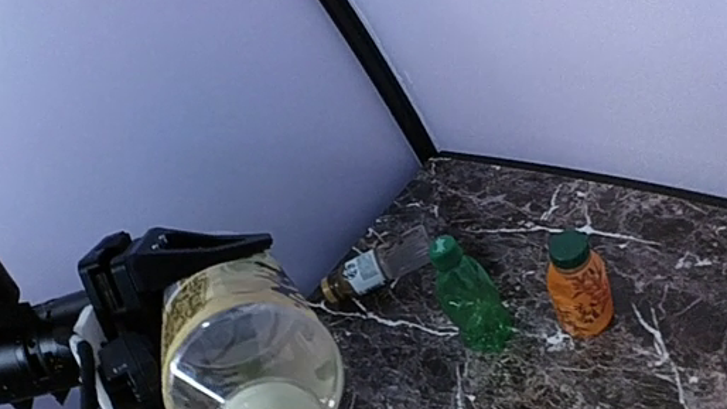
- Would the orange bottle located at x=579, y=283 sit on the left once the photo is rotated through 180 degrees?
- Yes
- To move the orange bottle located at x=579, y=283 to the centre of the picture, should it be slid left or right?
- Left
